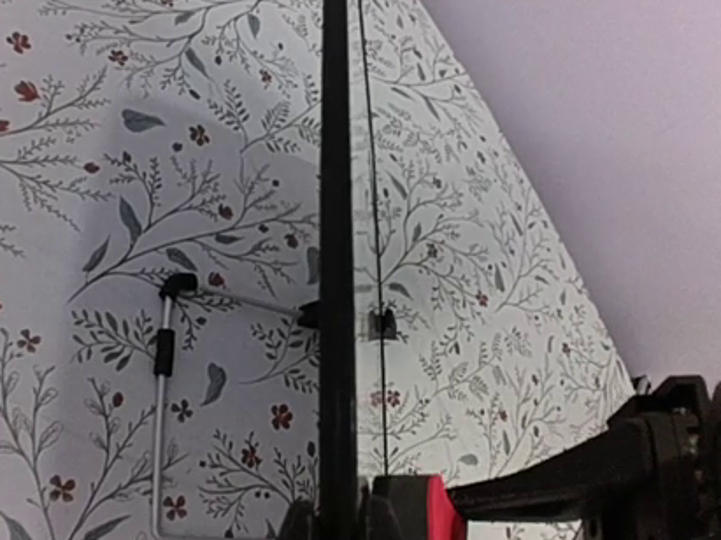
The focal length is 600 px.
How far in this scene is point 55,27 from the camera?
0.344m

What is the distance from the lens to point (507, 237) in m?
0.668

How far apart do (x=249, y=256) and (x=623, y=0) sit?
0.610 meters

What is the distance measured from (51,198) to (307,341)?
0.190m

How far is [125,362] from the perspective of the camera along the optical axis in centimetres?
30.4

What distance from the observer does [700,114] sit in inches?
26.07

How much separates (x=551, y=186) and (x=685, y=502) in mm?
700

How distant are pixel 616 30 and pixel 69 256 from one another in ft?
2.315

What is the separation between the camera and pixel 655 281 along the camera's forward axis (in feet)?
2.487

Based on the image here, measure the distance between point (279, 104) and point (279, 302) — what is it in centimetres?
17.9

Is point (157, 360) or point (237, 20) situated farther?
point (237, 20)

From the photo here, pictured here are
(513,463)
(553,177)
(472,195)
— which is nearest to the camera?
(513,463)

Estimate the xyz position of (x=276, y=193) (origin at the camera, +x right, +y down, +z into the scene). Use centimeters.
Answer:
(-6.2, -5.6, 43.6)

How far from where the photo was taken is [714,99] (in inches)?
25.41

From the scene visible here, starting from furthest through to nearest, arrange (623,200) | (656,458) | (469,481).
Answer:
(623,200)
(469,481)
(656,458)

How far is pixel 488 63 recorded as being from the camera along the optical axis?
2.687 ft

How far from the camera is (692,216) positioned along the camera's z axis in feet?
2.311

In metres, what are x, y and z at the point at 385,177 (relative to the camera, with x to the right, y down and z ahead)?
(0.023, -0.084, 0.543)

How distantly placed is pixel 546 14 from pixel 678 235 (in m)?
0.350

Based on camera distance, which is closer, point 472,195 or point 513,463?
point 513,463

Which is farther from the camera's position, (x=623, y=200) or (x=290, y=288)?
(x=623, y=200)

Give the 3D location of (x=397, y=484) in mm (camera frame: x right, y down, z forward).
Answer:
(11, 62, 164)

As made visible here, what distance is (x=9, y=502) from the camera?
231mm
